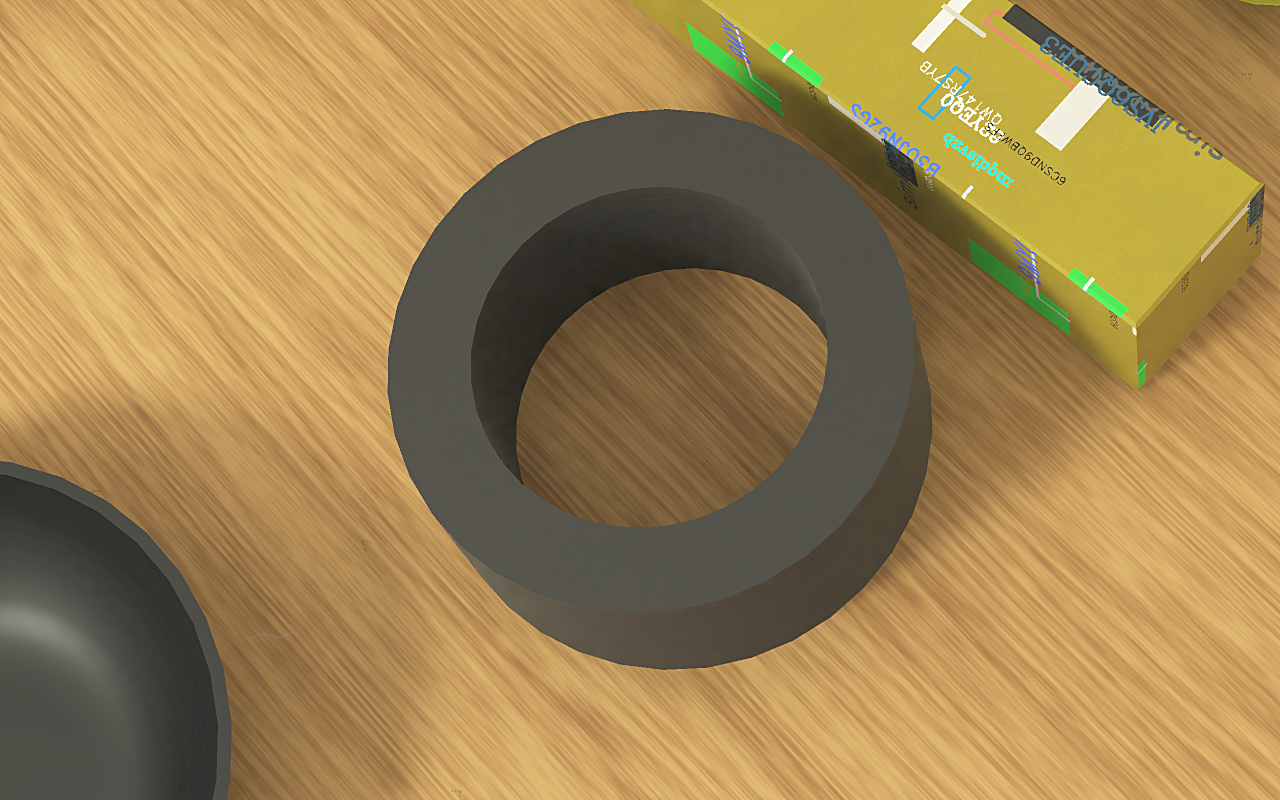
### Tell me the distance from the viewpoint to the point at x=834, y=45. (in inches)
about 26.7 inches

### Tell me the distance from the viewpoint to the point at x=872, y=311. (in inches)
about 25.6 inches

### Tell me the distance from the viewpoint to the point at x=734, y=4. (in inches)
about 27.0 inches

